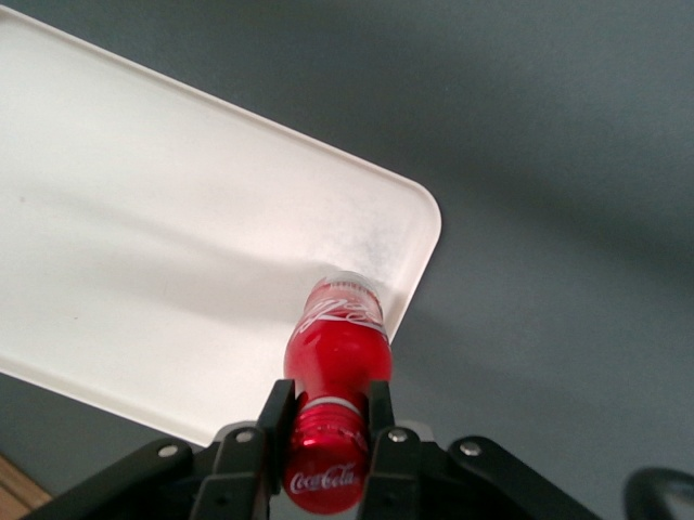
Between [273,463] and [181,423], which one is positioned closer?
[273,463]

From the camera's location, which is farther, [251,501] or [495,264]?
[495,264]

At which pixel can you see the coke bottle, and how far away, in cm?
(336, 363), 16.7 cm

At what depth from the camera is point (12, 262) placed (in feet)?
1.076

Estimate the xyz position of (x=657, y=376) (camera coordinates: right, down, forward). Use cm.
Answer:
(26.1, 10.0, 35.4)

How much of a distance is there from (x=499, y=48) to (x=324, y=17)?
0.428 feet

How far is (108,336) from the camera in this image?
0.339 meters

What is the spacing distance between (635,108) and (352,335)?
0.294 metres

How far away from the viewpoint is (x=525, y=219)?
329 millimetres

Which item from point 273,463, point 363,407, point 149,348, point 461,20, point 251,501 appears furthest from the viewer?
point 149,348

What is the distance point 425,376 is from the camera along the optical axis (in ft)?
1.150

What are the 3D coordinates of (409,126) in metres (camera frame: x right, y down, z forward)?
(0.043, -0.101, 0.315)

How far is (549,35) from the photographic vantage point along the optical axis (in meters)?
0.306

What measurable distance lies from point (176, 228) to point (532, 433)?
0.346m

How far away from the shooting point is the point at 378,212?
32.6 centimetres

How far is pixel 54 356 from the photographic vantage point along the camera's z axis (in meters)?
0.342

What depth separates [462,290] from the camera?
33.8 centimetres

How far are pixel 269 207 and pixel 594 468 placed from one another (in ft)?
1.191
